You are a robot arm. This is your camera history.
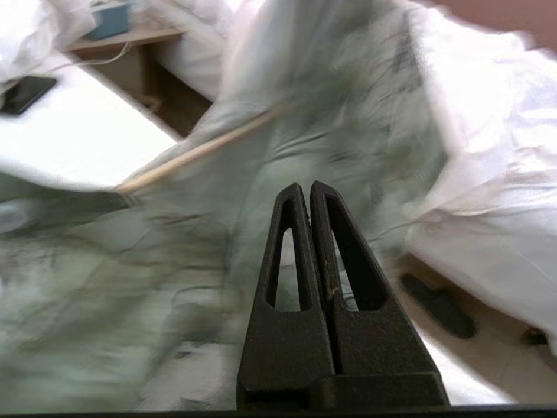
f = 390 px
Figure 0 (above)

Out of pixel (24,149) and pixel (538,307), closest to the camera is pixel (24,149).
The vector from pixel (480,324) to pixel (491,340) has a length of 5.8 cm.
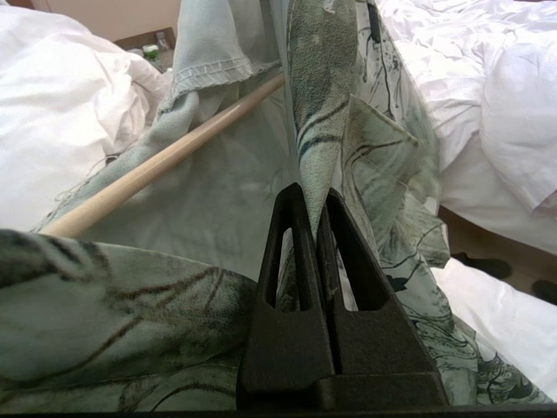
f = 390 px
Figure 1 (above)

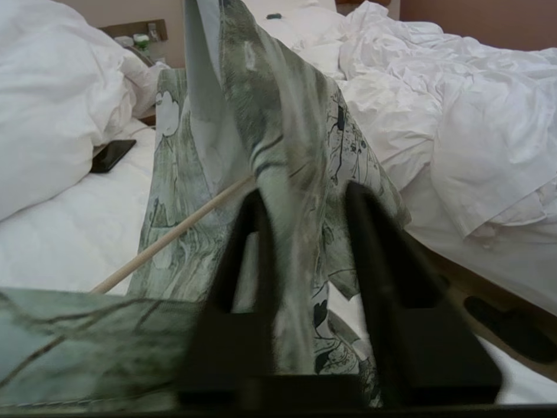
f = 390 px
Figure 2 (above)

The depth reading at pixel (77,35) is 99.3 cm.
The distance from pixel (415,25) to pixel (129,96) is 119.2 cm.
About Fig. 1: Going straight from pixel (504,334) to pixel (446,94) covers 73.2 cm.
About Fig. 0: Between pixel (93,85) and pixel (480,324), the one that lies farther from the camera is pixel (480,324).
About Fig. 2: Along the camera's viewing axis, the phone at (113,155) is 96.6 cm out.
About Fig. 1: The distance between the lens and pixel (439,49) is 112.0 cm.
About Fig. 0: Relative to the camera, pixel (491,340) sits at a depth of 123.4 cm.
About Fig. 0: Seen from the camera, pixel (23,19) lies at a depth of 75.3 cm.
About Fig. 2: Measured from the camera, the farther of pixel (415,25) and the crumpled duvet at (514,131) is pixel (415,25).
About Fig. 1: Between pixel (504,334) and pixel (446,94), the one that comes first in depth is pixel (504,334).
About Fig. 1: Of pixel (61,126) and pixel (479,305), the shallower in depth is pixel (479,305).
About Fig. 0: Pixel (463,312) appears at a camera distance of 125.2 cm.
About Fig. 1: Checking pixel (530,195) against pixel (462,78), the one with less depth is pixel (530,195).
